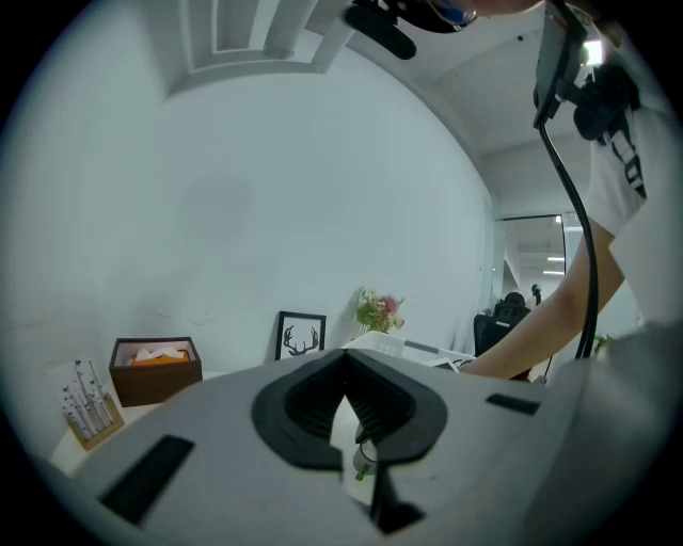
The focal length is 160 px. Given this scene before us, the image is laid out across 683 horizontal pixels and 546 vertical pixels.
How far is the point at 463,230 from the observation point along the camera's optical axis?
3.128 feet

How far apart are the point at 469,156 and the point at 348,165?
1.522m

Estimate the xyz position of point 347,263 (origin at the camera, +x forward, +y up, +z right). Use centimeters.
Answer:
(51.8, 2.3, 2.0)

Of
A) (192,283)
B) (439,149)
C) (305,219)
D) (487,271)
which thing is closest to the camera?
(192,283)

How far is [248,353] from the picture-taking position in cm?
37.9

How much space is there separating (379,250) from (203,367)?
666 mm

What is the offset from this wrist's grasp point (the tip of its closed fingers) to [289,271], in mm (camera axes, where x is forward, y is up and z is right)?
(323, 53, -150)

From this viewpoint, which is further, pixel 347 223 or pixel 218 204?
pixel 347 223

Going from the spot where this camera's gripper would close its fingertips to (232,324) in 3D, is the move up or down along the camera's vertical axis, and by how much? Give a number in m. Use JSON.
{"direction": "down", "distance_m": 0.087}

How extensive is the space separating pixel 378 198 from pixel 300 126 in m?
0.382

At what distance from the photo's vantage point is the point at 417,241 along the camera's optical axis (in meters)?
0.691

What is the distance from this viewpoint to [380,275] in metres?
0.585

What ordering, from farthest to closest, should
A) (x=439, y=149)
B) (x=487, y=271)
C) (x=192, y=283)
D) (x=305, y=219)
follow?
(x=487, y=271), (x=439, y=149), (x=305, y=219), (x=192, y=283)

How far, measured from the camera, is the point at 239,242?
0.370 meters

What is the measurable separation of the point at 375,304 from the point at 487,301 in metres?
1.525

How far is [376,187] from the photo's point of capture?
1.874 ft

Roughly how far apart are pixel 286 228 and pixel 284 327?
275mm

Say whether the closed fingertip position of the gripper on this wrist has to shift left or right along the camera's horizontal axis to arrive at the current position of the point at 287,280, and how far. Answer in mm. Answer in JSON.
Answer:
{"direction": "left", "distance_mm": 156}

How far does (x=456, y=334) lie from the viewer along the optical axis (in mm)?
949

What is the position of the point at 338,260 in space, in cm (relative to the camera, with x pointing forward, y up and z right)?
(50.3, 3.3, -0.7)

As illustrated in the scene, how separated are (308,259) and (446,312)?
2.853 feet

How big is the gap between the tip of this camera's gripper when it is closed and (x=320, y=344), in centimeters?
39.3

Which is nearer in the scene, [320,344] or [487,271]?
[320,344]

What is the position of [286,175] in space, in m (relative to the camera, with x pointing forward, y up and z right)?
(0.418, 0.281, -0.160)

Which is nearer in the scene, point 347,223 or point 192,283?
point 192,283

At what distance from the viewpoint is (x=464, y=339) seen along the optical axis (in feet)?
3.443

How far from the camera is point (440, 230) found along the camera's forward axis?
79.0cm
